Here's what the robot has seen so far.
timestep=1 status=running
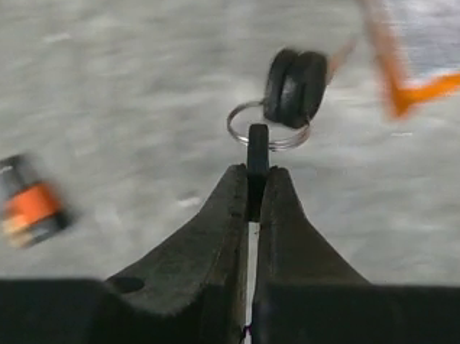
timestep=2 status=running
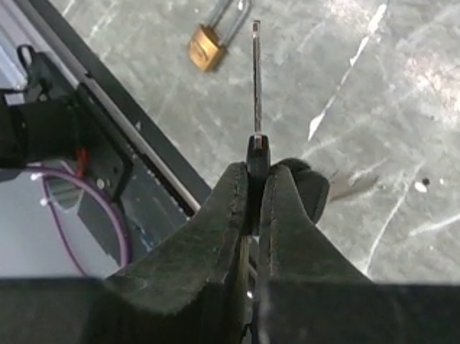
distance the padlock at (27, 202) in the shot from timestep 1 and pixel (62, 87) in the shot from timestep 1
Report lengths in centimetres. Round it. 11 cm.
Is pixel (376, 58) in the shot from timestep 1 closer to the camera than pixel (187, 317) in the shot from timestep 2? No.
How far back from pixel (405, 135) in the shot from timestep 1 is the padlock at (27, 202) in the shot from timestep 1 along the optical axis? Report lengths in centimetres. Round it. 18 cm.
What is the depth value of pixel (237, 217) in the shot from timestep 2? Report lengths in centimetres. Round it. 11 cm.
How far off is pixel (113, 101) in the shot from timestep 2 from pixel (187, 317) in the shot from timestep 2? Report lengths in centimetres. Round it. 55 cm.
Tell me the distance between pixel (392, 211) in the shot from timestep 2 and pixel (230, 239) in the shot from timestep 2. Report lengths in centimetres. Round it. 29 cm.
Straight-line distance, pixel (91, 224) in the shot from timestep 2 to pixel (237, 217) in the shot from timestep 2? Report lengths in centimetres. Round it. 55 cm.
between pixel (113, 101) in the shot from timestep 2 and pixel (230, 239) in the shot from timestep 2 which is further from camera Pixel (113, 101) in the shot from timestep 2.
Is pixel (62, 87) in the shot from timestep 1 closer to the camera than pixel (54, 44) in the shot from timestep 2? Yes.
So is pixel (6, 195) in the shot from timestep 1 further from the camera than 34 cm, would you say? Yes.
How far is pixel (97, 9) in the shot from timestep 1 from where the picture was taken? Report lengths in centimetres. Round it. 35 cm.
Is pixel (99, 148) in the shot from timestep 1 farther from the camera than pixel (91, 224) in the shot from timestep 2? No.
